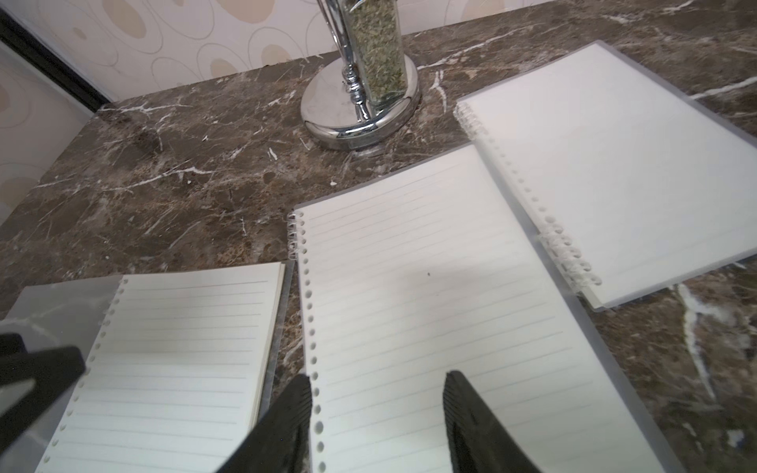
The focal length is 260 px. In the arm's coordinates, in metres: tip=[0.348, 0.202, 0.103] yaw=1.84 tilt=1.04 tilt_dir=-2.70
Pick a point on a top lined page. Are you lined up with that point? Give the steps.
Top lined page: at (629, 166)
Spot straight below the gripper: (414, 395)
Gap right in the picture ≈ 0.171 m
Gap up in the picture ≈ 0.141 m
Picture right, in the arm's axes = (cos(yaw), sin(yaw)) = (cos(1.84), sin(1.84)) = (-0.266, 0.964)
Picture up, in the arm's axes = (-sin(yaw), cos(yaw)) = (-0.964, -0.266)
Move = gap right * picture right + gap up * picture up = 0.171 * (-0.266, 0.964) + 0.141 * (-0.964, -0.266) = (-0.181, 0.127) m
New position = tip + move = (0.348, 0.202) + (-0.181, 0.127) = (0.167, 0.329) m
Length of the move = sqrt((-0.181)^2 + 0.127^2) = 0.221 m
Lined up (within 0.02 m)? 0.221 >= 0.02, so no
